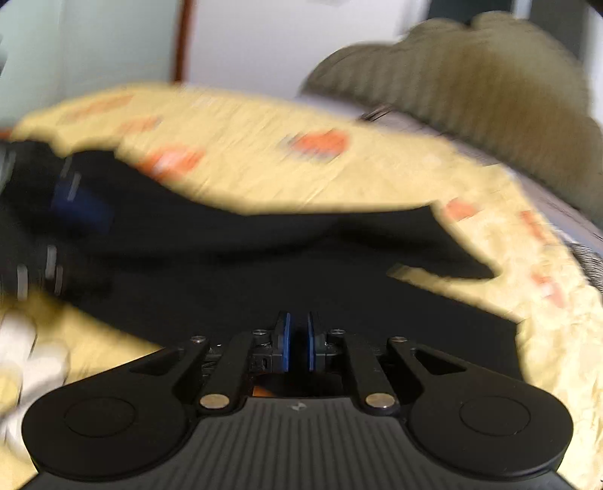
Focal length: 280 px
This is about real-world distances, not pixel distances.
The point at x=171, y=211 and the point at x=508, y=156: distance? Answer in a sentence. The point at x=171, y=211 and the point at x=508, y=156 sit about 1565 mm from each other.
The point at x=508, y=156: less than 850 mm from camera? No
The point at x=171, y=368 is it farther from camera than the point at x=171, y=211? No
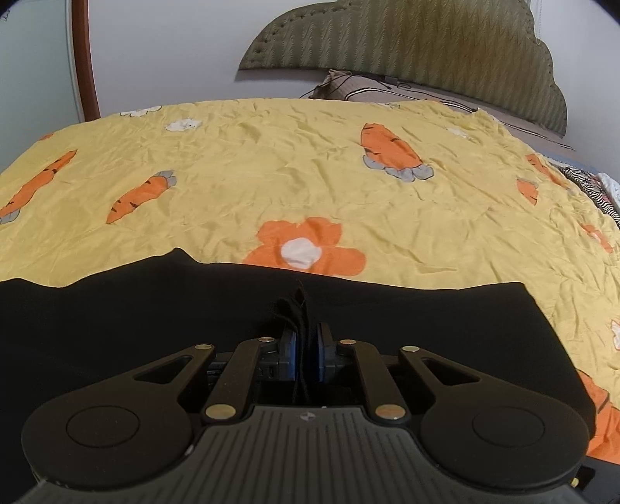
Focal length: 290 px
The point at x=218, y=304 and the point at x=481, y=221: distance? Answer in a sentence. The point at x=218, y=304 and the point at x=481, y=221 sit about 299 mm from each other.
The point at x=494, y=238: less than 400 mm from camera? Yes
The point at x=289, y=147 is it farther from camera than the point at x=368, y=248? Yes
